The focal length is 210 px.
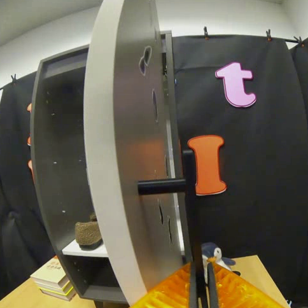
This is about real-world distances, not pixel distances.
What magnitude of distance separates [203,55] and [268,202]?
3.065ft

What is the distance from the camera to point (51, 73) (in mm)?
491

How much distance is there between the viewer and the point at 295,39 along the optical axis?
0.834m

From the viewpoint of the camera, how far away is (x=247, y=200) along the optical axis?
2.958 feet

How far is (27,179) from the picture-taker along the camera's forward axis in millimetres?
1032

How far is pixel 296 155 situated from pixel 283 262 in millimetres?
703

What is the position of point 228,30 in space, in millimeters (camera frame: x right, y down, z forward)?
(375, -865, 983)

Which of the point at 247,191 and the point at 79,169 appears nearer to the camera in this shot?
the point at 79,169

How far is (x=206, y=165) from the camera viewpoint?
37.41 inches

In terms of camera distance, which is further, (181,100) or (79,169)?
(181,100)

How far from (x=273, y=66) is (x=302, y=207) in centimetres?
87.9

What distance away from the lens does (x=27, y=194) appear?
1.028 m

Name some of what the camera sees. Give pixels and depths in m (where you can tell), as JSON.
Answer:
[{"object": "handle", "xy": [163, 185]}, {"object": "cabinet", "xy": [58, 151], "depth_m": 0.539}, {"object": "open door", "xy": [122, 132]}]

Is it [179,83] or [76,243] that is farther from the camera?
[179,83]

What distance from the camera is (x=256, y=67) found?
35.92 inches

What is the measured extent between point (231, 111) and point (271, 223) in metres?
0.677

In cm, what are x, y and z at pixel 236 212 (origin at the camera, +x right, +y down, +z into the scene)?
(39.0, 32.6, 91.4)

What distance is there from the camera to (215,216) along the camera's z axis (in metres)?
0.937
